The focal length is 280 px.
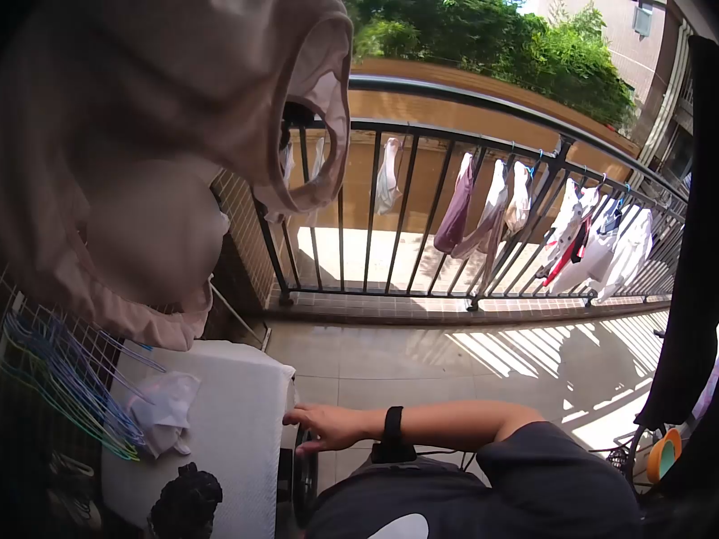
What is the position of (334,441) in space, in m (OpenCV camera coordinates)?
(-0.039, 0.259, 0.353)

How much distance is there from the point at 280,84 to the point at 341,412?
416 mm

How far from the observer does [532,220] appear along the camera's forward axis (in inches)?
41.29

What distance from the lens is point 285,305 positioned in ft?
5.360

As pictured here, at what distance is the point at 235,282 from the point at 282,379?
967 mm

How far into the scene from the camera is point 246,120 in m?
0.135

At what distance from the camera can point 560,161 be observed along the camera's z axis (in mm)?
793

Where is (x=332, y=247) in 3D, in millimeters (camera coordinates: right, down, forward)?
(-266, -214, 2682)

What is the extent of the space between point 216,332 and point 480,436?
1.475m

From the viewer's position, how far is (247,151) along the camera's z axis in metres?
0.150

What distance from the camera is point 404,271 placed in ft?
6.030

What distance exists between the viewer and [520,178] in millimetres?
974

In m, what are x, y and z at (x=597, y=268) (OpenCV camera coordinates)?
(1.205, -0.001, 1.004)

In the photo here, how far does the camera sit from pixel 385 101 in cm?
367.0

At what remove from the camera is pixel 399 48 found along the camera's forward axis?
293.5cm
